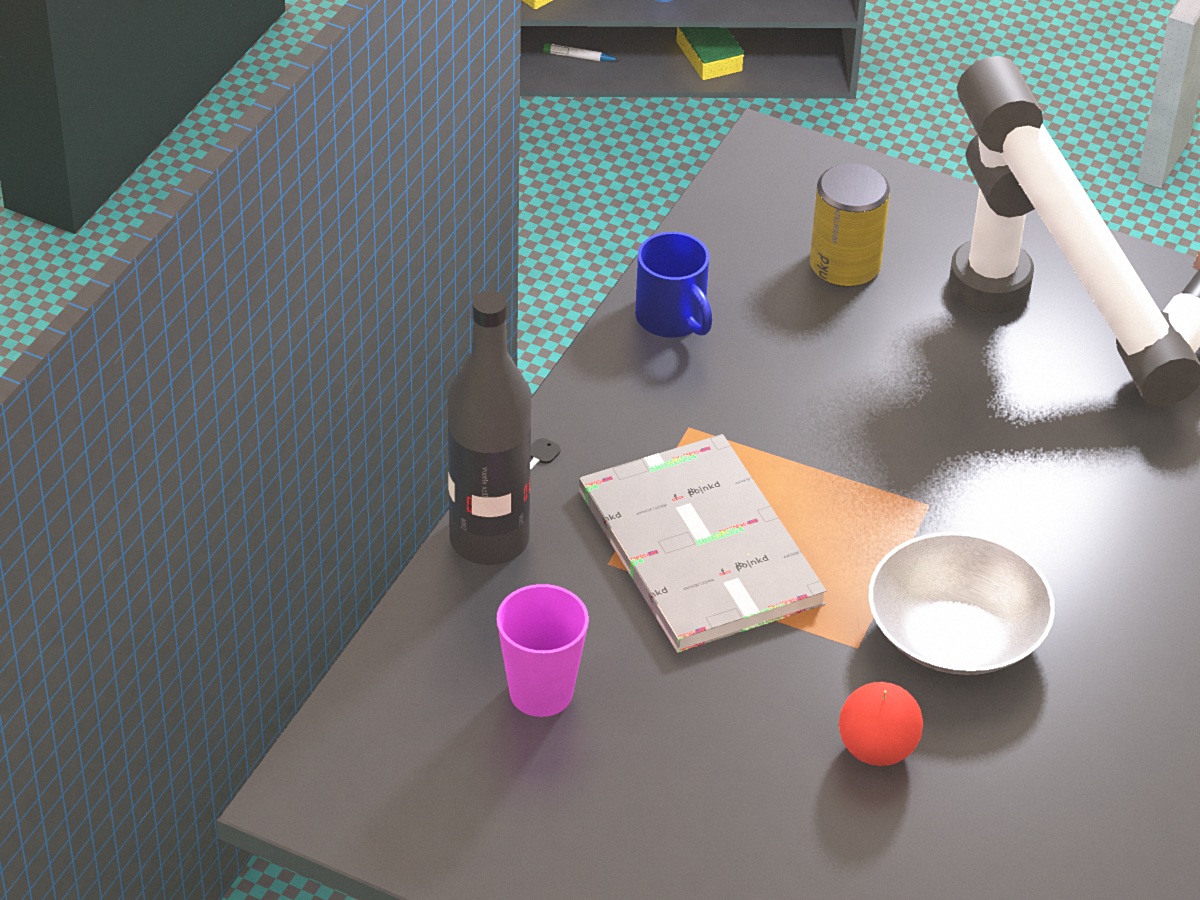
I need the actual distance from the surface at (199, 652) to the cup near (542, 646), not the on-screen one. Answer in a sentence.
The surface at (199, 652) and the cup near (542, 646) sit about 0.59m from each other.

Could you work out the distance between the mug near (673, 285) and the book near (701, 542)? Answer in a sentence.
The Euclidean distance from the mug near (673, 285) to the book near (701, 542) measures 0.31m.

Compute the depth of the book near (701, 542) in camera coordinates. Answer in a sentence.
The depth at the book near (701, 542) is 2.94m.

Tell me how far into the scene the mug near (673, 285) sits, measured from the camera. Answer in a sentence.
The mug near (673, 285) has a depth from the camera of 3.11m.

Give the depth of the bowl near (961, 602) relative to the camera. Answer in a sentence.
Measured from the camera, the bowl near (961, 602) is 2.92m away.

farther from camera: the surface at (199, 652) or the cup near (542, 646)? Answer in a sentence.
Of the surface at (199, 652) and the cup near (542, 646), the more distant from the viewpoint is the surface at (199, 652).

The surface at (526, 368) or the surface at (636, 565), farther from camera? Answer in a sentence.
Of the surface at (526, 368) and the surface at (636, 565), the one with the larger depth is the surface at (526, 368).

